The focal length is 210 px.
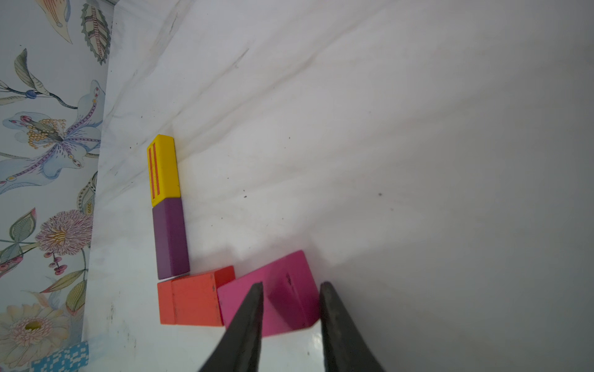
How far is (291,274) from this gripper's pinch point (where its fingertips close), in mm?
12

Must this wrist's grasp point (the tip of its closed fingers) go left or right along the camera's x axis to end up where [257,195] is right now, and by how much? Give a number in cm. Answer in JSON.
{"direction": "left", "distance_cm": 2.0}

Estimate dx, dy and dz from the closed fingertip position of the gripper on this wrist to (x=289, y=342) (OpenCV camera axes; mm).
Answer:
(-1, 29, 12)

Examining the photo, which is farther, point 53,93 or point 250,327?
point 53,93

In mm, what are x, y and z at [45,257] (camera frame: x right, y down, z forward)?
(-479, 144, 405)

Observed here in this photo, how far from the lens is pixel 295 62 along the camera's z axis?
0.366 feet

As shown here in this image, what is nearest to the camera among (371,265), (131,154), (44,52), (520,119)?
(520,119)

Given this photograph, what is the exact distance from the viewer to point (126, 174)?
281 millimetres

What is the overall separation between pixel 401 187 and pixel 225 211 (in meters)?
0.11

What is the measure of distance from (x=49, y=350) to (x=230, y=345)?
2.225 ft

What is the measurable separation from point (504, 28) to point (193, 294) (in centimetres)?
18.9

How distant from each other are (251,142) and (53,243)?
54.3 centimetres

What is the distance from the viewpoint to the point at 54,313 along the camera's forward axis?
431 millimetres

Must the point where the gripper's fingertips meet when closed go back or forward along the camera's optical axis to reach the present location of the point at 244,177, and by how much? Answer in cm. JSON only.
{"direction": "forward", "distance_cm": 3.8}

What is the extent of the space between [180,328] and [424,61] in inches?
9.30

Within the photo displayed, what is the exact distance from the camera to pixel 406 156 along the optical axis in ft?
0.26

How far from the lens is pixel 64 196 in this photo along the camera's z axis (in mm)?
409

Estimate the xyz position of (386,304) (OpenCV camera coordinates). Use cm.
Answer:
(3.8, 4.5, 8.0)

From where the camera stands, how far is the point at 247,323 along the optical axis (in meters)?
0.07

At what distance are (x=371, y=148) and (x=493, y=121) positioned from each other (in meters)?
0.04

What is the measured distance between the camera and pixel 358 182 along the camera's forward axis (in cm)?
8.9

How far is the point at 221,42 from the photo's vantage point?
0.15 m

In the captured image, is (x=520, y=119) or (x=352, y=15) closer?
(x=520, y=119)

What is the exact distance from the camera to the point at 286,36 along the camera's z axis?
0.12 meters

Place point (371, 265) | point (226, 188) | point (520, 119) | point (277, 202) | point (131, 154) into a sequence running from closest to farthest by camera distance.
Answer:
point (520, 119), point (371, 265), point (277, 202), point (226, 188), point (131, 154)

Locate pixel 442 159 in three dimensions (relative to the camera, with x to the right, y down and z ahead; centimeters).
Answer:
(5.2, -0.6, 7.1)

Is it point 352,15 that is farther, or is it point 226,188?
point 226,188
